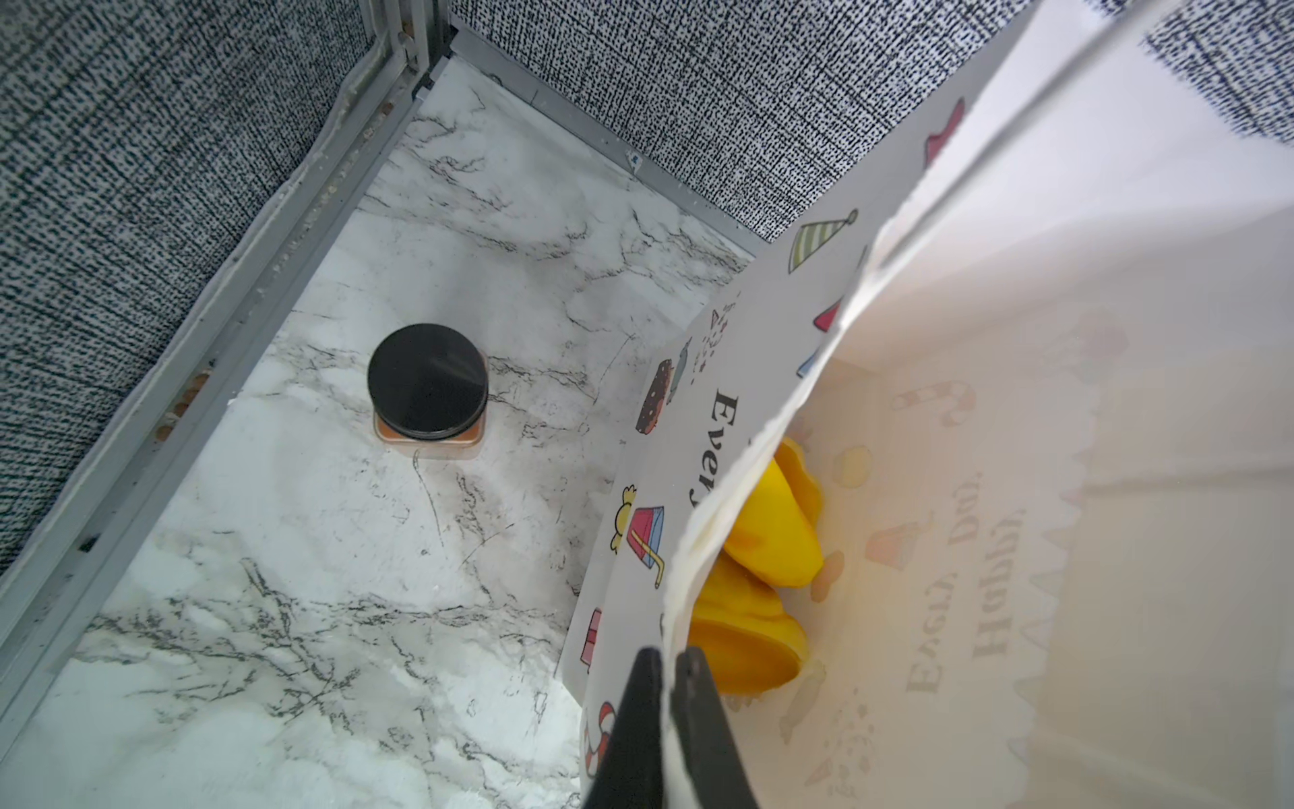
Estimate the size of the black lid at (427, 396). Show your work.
Real size ~ 4.3 cm
Edge pixels: (427, 324), (427, 439)
Size in the image = 439 - 324 = 115 px
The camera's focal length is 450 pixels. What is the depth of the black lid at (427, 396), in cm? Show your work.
Depth = focal length * real size / size in the image = 450 * 4.3 / 115 = 16.8 cm
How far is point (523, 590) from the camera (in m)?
0.27
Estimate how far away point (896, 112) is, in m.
0.30
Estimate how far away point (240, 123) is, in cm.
26.4
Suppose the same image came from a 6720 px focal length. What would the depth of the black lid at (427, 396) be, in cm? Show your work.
Depth = focal length * real size / size in the image = 6720 * 4.3 / 115 = 251.3 cm
